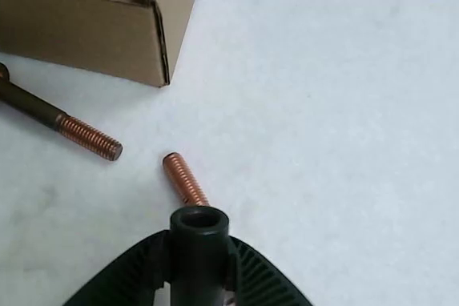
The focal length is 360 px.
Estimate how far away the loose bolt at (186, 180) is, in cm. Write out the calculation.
Real span ≈ 1.0 cm
Endpoints: (174, 188), (194, 176)
Span in pixels = √((194 − 174)² + (188 − 176)²) = 23 px
Distance from the camera = focal length × real span / span in pixels = 360 × 1.0 / 23 = 15.7 cm
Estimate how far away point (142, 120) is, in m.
0.169
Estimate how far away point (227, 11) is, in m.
0.185
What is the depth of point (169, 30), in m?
0.146
